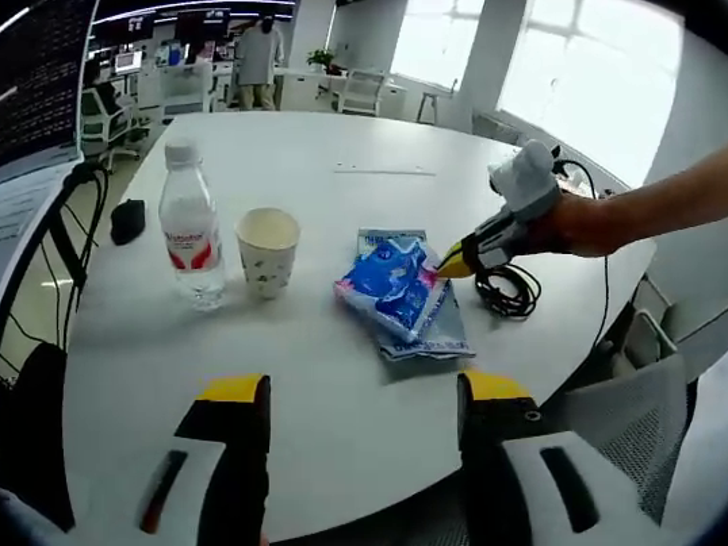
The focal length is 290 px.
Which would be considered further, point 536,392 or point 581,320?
point 581,320

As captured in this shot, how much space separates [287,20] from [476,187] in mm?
6474

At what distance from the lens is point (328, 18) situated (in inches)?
165.97

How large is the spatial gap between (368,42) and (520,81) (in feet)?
11.862

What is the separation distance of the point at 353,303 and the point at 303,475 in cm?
18.5

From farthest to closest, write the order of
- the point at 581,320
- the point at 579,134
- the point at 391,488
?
the point at 579,134
the point at 581,320
the point at 391,488

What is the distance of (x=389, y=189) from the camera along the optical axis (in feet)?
1.906

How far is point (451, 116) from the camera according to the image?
1574 millimetres

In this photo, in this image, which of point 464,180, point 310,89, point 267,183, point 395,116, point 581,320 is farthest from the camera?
point 395,116

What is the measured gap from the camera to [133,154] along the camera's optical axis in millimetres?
1974

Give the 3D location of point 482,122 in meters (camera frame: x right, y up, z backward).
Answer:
(1.152, 1.438, -2.308)

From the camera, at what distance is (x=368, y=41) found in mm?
4236

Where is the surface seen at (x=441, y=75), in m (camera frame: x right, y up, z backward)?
(1.085, 2.713, -3.141)

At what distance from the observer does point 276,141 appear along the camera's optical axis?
682 millimetres

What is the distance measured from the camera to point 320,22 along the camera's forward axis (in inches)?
166.50

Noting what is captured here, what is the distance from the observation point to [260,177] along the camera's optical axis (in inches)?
20.16

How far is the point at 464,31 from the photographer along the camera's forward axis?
2.535m

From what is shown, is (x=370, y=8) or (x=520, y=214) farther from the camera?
(x=370, y=8)

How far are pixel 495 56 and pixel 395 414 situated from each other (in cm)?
353.2

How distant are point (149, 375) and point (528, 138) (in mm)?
3135

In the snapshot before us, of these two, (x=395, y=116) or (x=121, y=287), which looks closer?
(x=121, y=287)

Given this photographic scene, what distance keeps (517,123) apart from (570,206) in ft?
9.533

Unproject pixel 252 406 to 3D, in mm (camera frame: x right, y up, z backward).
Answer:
(-39, -47, -86)
